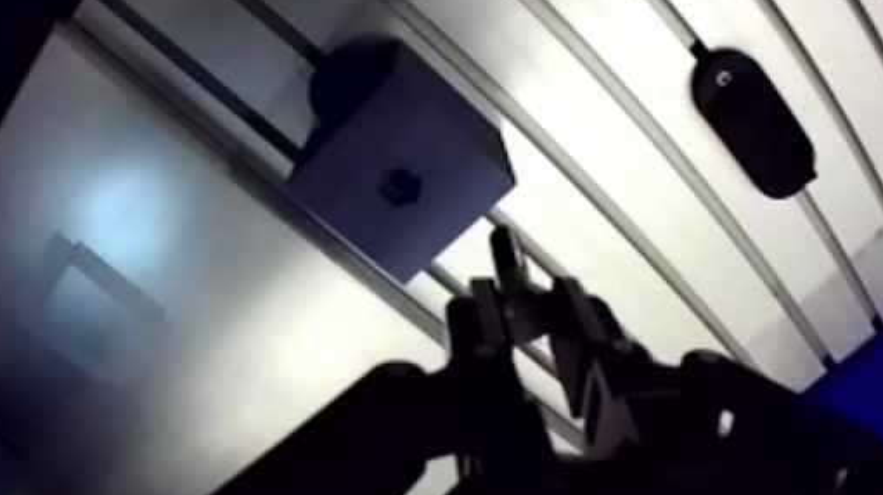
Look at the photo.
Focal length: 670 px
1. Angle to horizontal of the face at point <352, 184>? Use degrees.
1
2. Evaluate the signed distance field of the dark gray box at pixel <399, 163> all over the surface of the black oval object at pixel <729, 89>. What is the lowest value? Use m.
0.112
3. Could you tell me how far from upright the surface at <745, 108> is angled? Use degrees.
78
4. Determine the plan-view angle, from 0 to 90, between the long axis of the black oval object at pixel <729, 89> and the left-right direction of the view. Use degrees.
45
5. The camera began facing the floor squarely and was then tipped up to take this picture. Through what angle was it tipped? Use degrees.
28
